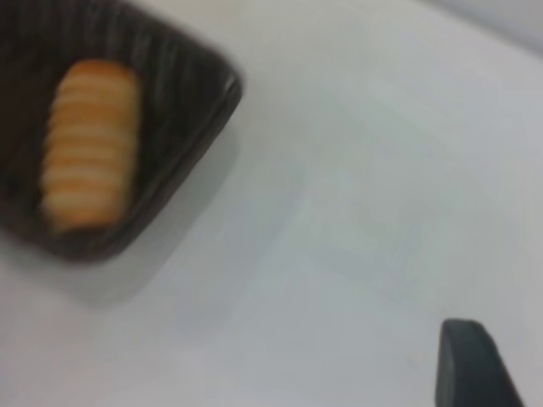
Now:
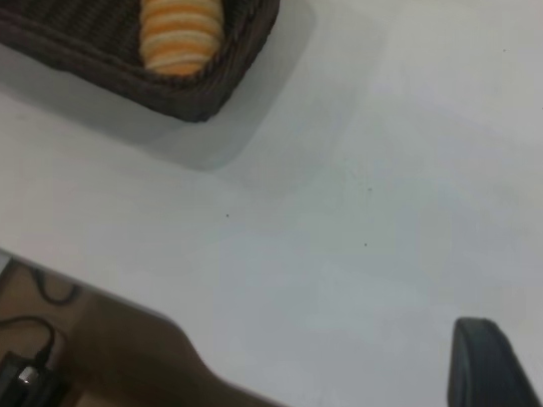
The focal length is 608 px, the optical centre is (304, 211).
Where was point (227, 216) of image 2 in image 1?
[112, 368]
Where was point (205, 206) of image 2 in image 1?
[89, 355]
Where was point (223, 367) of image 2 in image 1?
out of view
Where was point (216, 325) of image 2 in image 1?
out of view
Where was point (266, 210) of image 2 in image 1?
[156, 365]
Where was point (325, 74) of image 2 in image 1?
[238, 215]
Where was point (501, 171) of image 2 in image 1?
[398, 342]
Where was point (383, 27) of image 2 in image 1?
[302, 170]
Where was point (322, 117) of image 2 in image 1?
[228, 263]
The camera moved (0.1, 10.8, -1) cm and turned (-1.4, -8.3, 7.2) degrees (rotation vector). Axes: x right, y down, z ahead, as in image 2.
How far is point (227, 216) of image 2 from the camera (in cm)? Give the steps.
Same point in image 1: (112, 368)
Lens distortion: small
With the camera's turn undone = (112, 368) rotated by (1.4, 8.3, -7.2) degrees = (225, 364)
Shift in y = 364 - 216 = 148 px
Pixels from centre = 364 - 211 = 153 px
Depth = (focal length · move down - pixels from centre · move ahead) / shift = (608 · 10.8 - 153 · (-1)) / 148 = (6566.4 - (-153)) / 148 = 6719.4 / 148 = 45.4 cm
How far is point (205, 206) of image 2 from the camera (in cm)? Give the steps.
Same point in image 1: (89, 355)
Lens distortion: small
With the camera's turn undone = (89, 355) rotated by (1.4, 8.3, -7.2) degrees = (202, 354)
Shift in y = 354 - 206 = 148 px
Pixels from centre = 354 - 211 = 143 px
Depth = (focal length · move down - pixels from centre · move ahead) / shift = (608 · 10.8 - 143 · (-1)) / 148 = (6566.4 - (-143)) / 148 = 6709.4 / 148 = 45.3 cm
